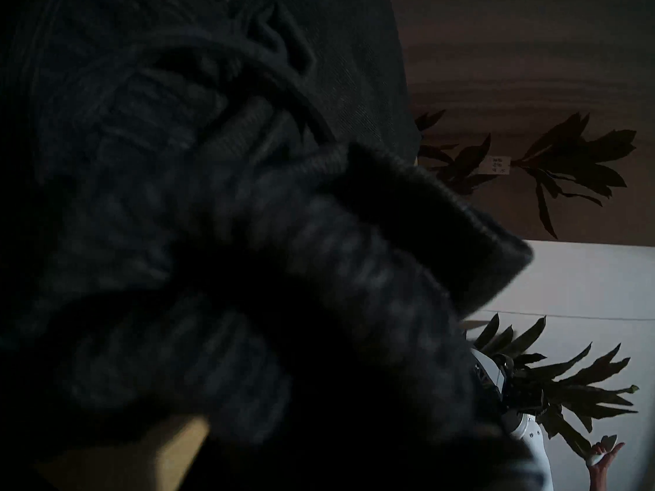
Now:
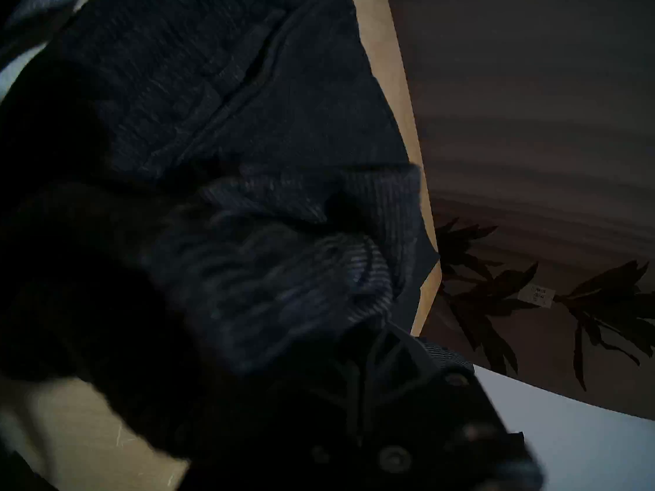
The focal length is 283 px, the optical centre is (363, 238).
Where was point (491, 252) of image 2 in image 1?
[443, 138]
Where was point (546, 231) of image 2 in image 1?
[490, 104]
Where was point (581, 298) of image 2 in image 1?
[536, 157]
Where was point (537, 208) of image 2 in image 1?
[480, 82]
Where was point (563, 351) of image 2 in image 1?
[529, 209]
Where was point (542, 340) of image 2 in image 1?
[508, 204]
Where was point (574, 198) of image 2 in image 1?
[513, 64]
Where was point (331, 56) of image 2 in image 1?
out of view
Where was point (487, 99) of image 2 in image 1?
out of view
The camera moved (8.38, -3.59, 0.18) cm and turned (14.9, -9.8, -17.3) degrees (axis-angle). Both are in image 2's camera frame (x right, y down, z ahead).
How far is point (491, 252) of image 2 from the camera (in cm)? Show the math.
Match in image 1: (443, 138)
Lens distortion: small
With the camera's turn undone = (443, 138) rotated by (-14.9, 9.8, 17.3) degrees = (509, 246)
Disparity in x = 509 - 491 = 18 px
Pixels from centre = 509 - 363 = 146 px
Depth = (focal length × move right - pixels from centre × move ahead) / disparity = (283 × 8.38 - 146 × 0.18) / 18 = (2371.54 - 26.28) / 18 = 2345.26 / 18 = 130.3 cm
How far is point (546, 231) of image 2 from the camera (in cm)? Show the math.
Match in image 1: (490, 104)
Lens distortion: too large to triangulate
Depth ≈ 109.4 cm
